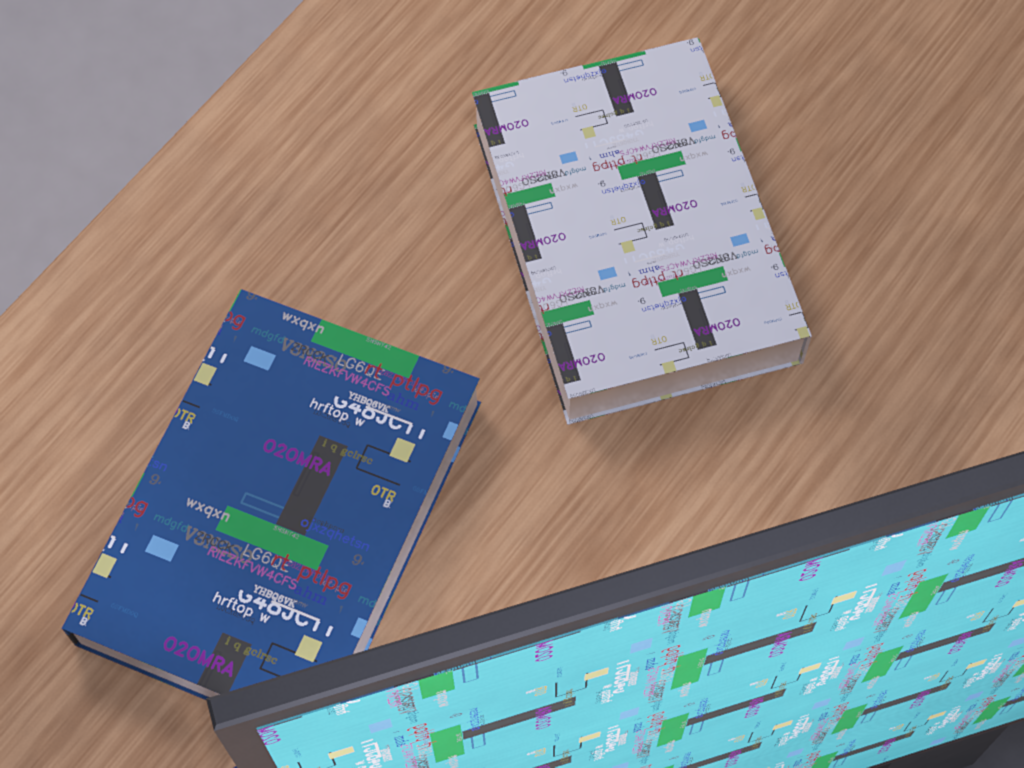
[request] Which of the book at (637, 231) and the spot at pixel (667, 732) is at the front, depth-wise?
[reply] It's the spot at pixel (667, 732).
[request] distance camera the spot at pixel (688, 371)
[reply] Depth: 38 inches.
[request] What distance separates the spot at pixel (688, 371) from the book at (637, 231)?
[reply] Roughly 3 inches.
